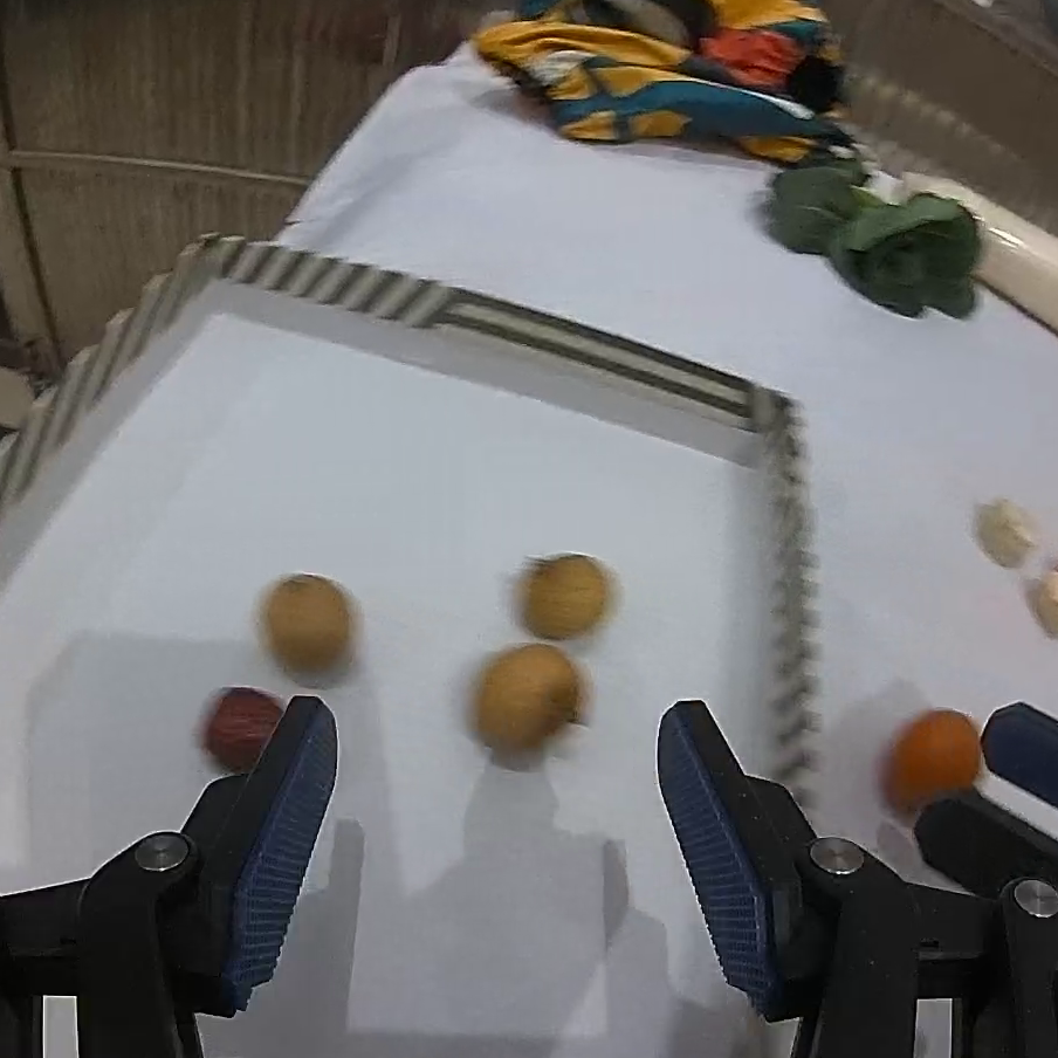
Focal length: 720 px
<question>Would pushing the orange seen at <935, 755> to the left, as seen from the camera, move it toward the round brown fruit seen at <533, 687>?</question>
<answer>Yes.</answer>
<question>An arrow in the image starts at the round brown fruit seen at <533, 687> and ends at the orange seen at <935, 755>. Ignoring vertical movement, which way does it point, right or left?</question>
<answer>Right.</answer>
